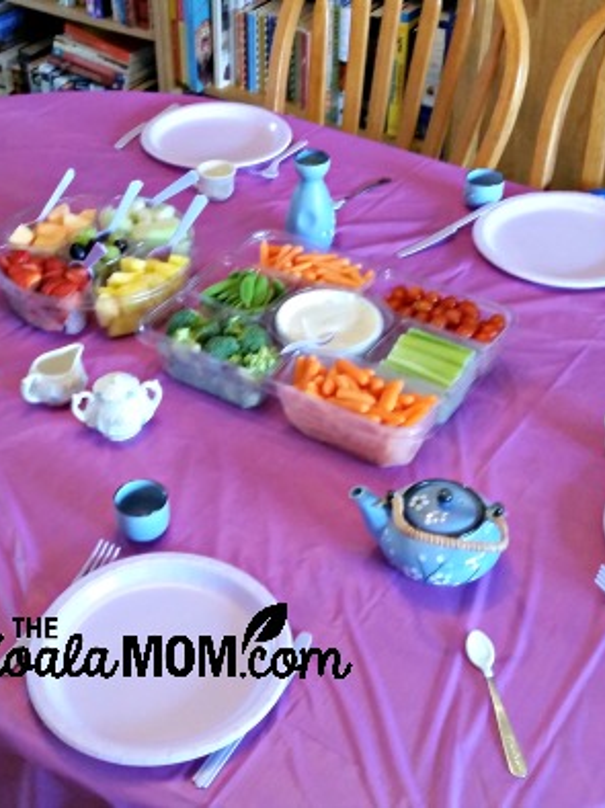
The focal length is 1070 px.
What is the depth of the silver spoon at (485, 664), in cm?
93.2
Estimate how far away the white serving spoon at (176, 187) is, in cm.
155.4
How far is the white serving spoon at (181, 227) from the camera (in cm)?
140.7
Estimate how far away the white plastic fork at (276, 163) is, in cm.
166.6
